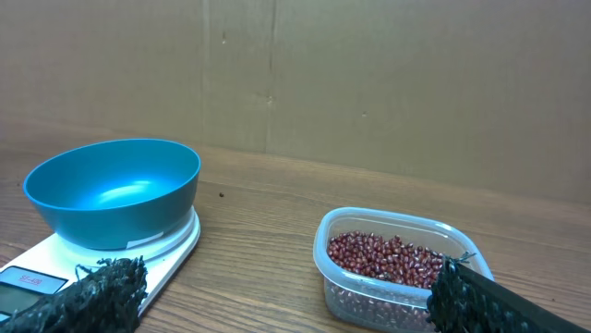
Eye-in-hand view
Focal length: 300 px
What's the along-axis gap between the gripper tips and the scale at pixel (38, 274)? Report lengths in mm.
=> 144 millimeters along the approach axis.
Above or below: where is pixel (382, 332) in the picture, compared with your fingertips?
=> In the picture, pixel (382, 332) is below the fingertips.
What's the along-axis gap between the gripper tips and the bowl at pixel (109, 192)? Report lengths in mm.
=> 253 millimeters along the approach axis.
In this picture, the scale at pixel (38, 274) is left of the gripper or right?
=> Left, that's it.
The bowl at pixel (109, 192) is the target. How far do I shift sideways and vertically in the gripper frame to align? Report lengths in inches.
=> The in-plane displacement from the gripper axis to the bowl at pixel (109, 192) amounts to 9.2 inches to the left and 4.6 inches down.
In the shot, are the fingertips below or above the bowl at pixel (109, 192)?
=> The fingertips appear below the bowl at pixel (109, 192) in the shot.
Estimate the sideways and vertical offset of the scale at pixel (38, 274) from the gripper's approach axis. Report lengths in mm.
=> Move 247 millimeters to the left and 144 millimeters down.
